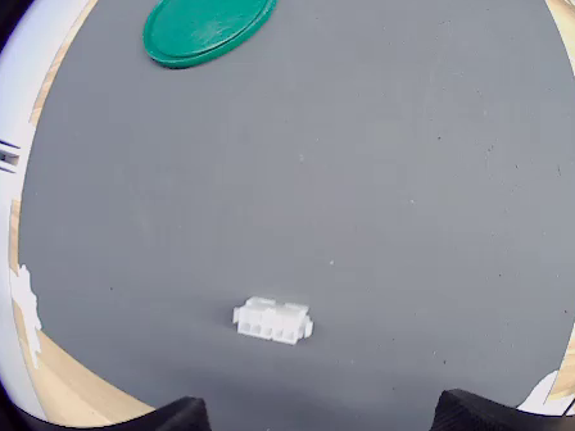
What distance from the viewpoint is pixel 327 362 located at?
14.5cm

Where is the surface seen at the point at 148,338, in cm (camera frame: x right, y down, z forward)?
(-7.3, 6.2, 16.0)

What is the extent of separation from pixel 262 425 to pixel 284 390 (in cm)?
2.6

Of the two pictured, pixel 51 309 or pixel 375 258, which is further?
pixel 51 309

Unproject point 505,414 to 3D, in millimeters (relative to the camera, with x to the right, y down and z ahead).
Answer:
(44, 43, 48)

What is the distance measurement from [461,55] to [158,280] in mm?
186

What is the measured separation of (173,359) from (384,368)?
10.0cm

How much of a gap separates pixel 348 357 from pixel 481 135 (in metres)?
0.12

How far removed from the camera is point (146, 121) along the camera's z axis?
17.0 cm

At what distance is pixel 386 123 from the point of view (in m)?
0.15

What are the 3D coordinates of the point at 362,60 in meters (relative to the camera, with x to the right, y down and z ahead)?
(0.034, -0.073, 0.154)

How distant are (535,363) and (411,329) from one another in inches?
3.25

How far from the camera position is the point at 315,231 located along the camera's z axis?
0.494 feet

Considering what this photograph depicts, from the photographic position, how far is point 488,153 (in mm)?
141

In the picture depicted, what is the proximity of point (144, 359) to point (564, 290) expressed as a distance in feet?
0.73

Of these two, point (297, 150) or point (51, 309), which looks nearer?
point (297, 150)

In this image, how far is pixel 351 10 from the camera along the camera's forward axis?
0.516ft

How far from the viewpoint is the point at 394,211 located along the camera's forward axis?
14.6cm

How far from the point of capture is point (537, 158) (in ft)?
0.45

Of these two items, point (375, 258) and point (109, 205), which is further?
point (109, 205)

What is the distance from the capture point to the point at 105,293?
166 mm
